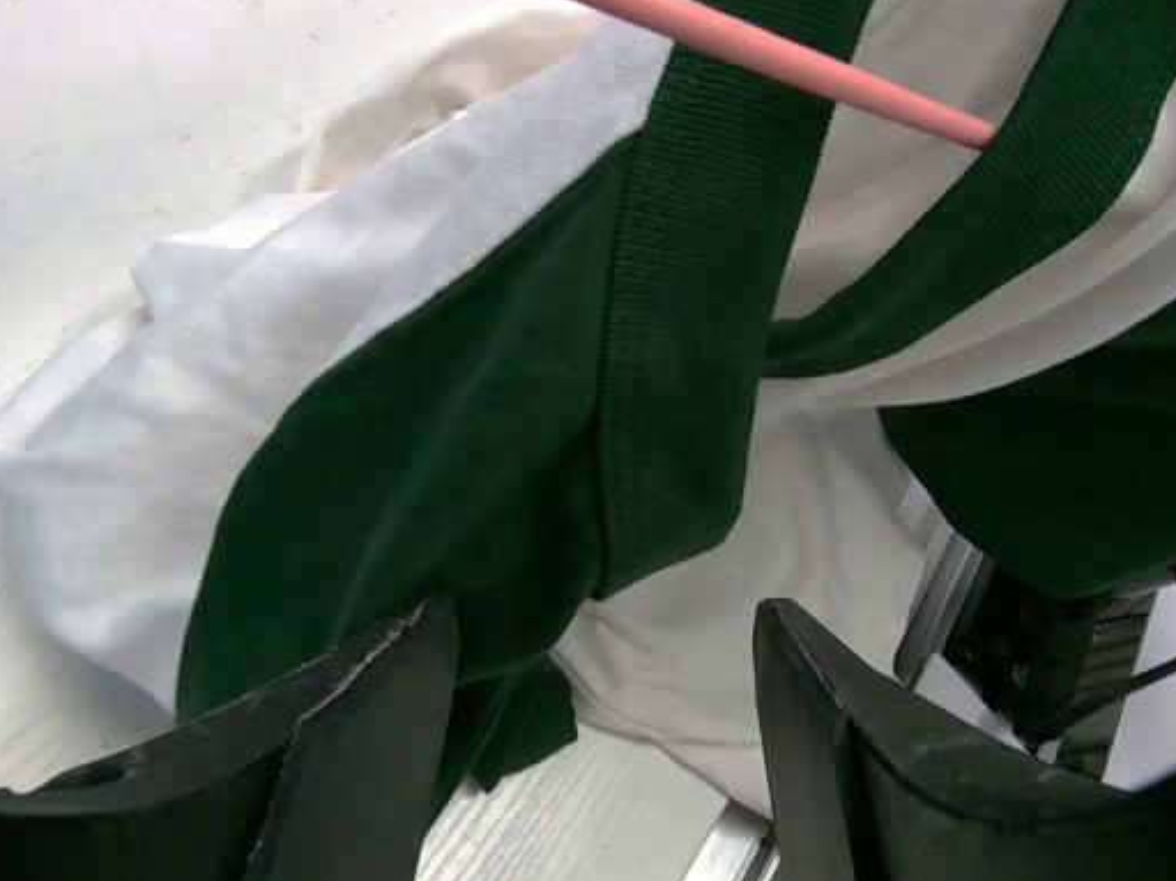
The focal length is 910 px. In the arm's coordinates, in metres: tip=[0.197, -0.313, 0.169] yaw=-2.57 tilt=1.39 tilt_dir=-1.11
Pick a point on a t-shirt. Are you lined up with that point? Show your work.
T-shirt: pixel (447, 438)
Where the gripper would land if lowered straight down: (563, 640)
Error right in the picture ≈ -0.033 m
Error up in the picture ≈ 0.020 m
Picture right, in the arm's axes = (cos(yaw), sin(yaw)) = (cos(-2.57), sin(-2.57)) = (-0.841, -0.541)
Picture up, in the arm's axes = (-sin(yaw), cos(yaw)) = (0.541, -0.841)
Move = error right × picture right + error up × picture up = -0.033 × (-0.841, -0.541) + 0.020 × (0.541, -0.841) = (0.039, 0.001) m
Target = tip + move = (0.197, -0.313) + (0.039, 0.001) = (0.236, -0.312) m
Length of the move = √(0.039² + 0.001²) = 0.039 m
Lined up (within 0.02 m)? 0.039 ≥ 0.02, so no
